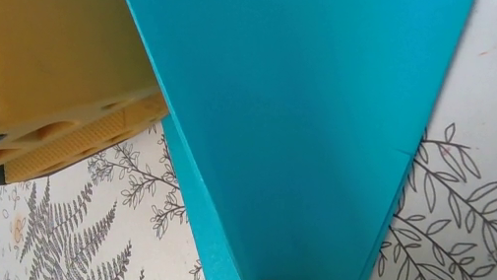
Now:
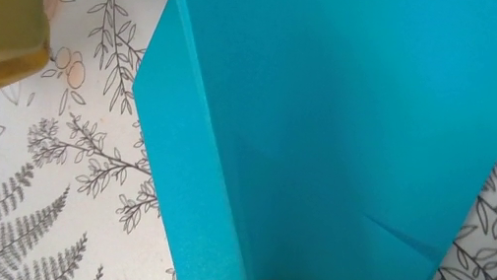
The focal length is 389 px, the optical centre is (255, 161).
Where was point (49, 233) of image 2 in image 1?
[105, 241]
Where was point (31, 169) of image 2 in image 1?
[90, 187]
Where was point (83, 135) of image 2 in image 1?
[123, 155]
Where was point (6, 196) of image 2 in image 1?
[76, 211]
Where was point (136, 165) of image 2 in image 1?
[162, 178]
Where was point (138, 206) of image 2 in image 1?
[165, 214]
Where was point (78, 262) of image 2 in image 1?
[126, 266]
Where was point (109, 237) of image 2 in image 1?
[147, 243]
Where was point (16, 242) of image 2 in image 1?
[84, 249]
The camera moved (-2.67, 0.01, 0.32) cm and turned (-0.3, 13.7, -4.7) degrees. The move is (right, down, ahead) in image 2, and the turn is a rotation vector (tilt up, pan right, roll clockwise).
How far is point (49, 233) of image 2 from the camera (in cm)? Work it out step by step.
Same point in image 1: (105, 241)
Lens distortion: small
With the camera's turn undone = (105, 241) rotated by (0.3, -13.7, 4.7) degrees = (-22, 231)
Disparity in x = -22 - 49 = -71 px
Pixels from centre = -22 - 255 = -277 px
Depth = (focal length * move right - pixels from centre * move ahead) / disparity = (389 * (-2.67) - (-277) * 0.32) / (-71) = (-1038.63 - (-88.64)) / (-71) = -949.99 / (-71) = 13.4 cm
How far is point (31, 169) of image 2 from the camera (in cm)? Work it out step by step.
Same point in image 1: (90, 187)
Lens distortion: small
With the camera's turn undone = (90, 187) rotated by (0.3, -13.7, 4.7) degrees = (-36, 169)
Disparity in x = -36 - 31 = -67 px
Pixels from centre = -36 - 255 = -291 px
Depth = (focal length * move right - pixels from centre * move ahead) / disparity = (389 * (-2.67) - (-291) * 0.32) / (-67) = (-1038.63 - (-93.12)) / (-67) = -945.51 / (-67) = 14.1 cm
